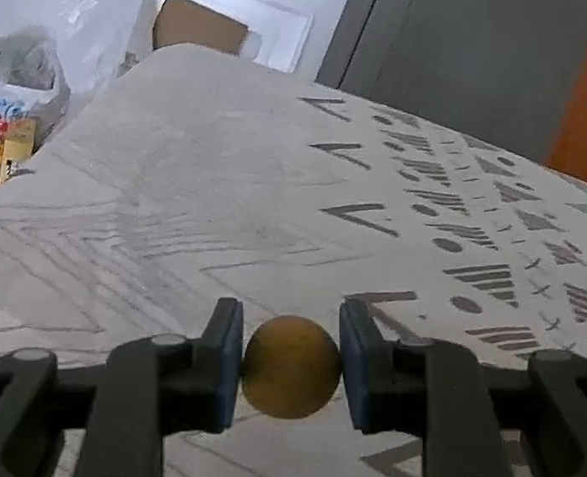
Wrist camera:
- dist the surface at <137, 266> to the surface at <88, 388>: 6.4 inches
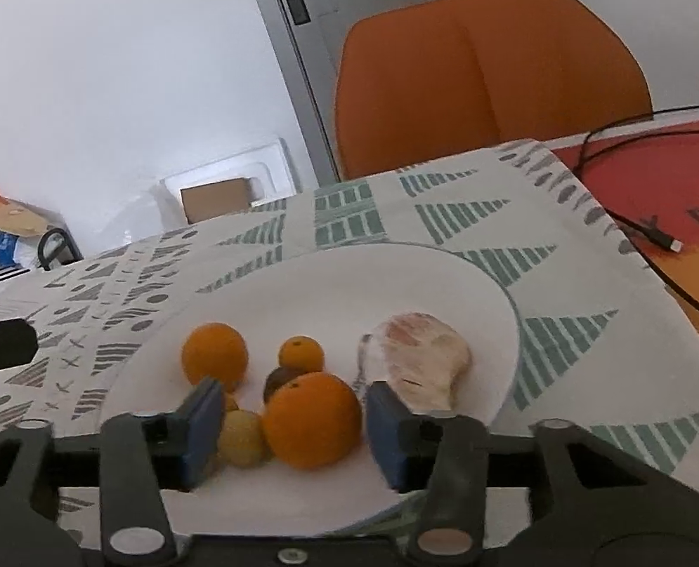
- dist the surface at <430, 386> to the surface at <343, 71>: 24.1 inches
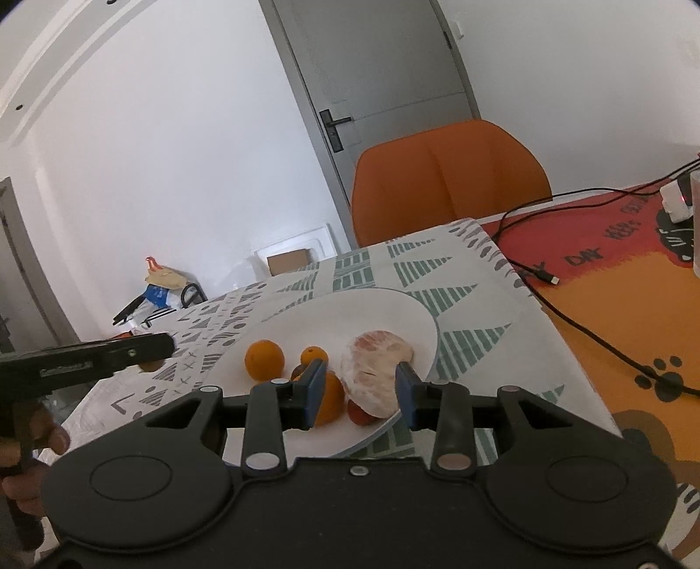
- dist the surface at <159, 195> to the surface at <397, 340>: 79.3 inches
